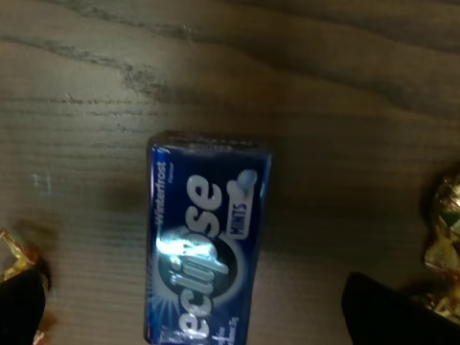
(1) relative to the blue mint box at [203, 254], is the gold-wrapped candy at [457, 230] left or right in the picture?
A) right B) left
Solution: A)
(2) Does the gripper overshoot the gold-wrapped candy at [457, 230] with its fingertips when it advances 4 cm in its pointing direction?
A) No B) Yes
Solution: B)
